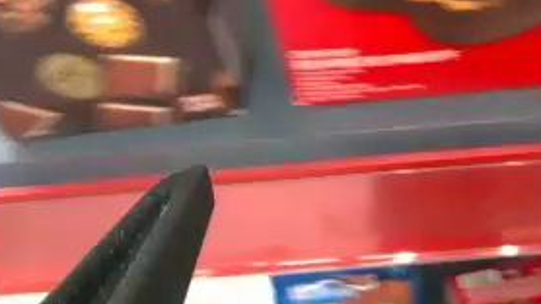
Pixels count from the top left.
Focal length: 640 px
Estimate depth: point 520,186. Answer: 0.196 m, roughly.
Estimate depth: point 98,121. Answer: 0.237 m, roughly.
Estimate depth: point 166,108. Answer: 0.232 m, roughly.
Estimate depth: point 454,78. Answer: 0.207 m, roughly.
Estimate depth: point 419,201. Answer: 0.205 m, roughly.
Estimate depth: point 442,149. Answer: 0.205 m, roughly.
